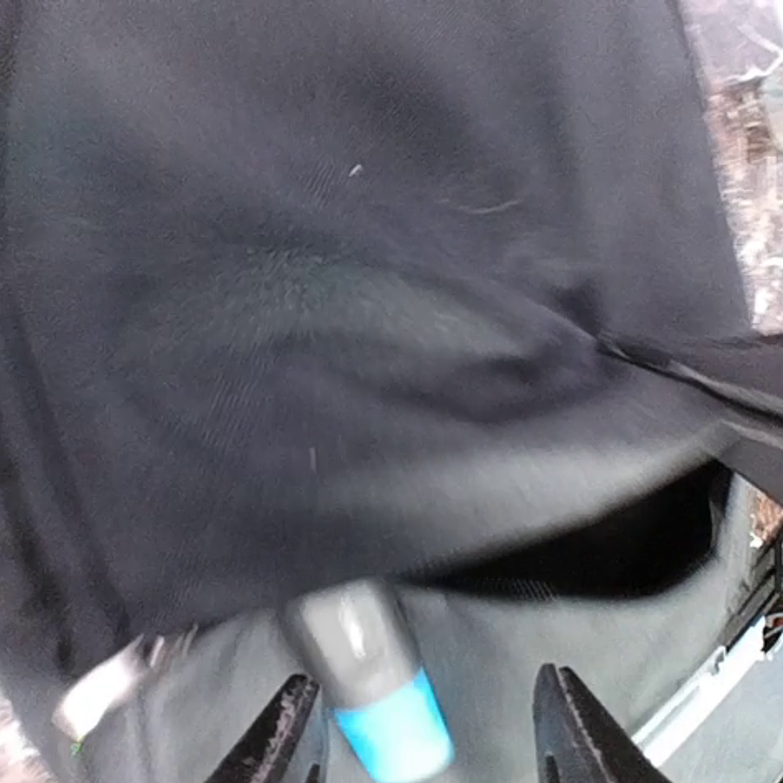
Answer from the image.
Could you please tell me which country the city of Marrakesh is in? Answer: Marrakesh is in Morocco.
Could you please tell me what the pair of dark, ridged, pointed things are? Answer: The gripper's fingers
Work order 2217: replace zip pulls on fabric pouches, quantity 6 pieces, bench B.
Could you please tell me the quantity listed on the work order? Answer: The quantity listed is 6 pieces.
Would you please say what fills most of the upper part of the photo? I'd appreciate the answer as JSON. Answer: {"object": "dark grey fabric"}
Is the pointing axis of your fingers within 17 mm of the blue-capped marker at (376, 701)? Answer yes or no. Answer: no
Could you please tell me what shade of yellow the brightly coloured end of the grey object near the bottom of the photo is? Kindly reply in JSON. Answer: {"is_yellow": false, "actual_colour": "bright blue"}
